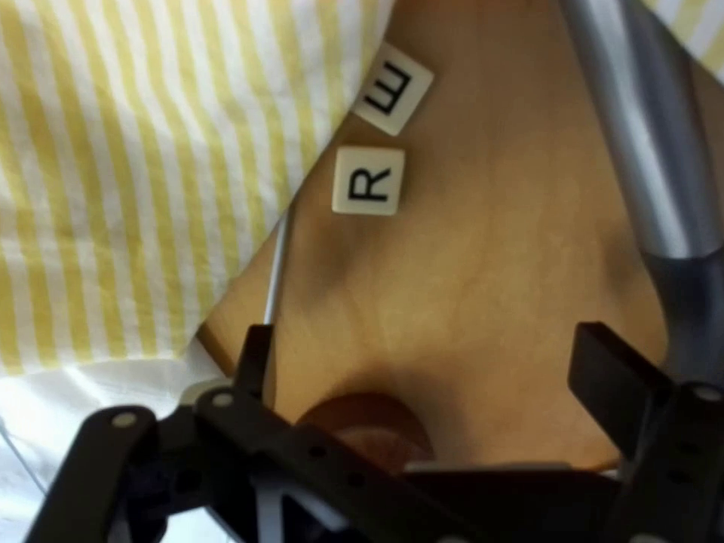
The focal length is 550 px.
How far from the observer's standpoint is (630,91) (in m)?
0.132

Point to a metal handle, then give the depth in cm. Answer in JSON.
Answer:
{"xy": [655, 136], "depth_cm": 13.6}

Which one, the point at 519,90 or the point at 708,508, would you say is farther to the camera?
the point at 519,90

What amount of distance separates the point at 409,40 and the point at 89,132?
85 mm

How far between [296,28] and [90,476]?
3.55 inches

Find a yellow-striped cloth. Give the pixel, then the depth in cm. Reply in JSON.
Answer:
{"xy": [84, 181], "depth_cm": 13.4}

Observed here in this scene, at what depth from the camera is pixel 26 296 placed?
13.5 centimetres

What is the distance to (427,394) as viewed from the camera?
0.194 meters

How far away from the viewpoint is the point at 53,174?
131 millimetres

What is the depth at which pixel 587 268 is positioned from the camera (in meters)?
0.181

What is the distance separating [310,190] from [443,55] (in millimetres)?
51

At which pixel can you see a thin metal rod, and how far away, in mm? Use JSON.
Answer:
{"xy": [277, 271], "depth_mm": 167}

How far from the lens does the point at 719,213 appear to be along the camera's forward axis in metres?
0.146

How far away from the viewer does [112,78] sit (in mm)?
127

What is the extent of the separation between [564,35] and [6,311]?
162 millimetres

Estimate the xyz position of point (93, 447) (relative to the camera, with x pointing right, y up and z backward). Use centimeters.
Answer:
(-4.8, -3.1, -9.5)

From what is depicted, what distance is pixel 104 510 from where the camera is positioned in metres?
0.081

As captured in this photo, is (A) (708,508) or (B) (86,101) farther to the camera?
(B) (86,101)

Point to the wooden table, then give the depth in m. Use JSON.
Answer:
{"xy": [477, 249], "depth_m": 0.174}

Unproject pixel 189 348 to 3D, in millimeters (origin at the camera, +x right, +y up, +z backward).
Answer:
(-55, -24, -173)

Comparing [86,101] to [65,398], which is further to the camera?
[65,398]
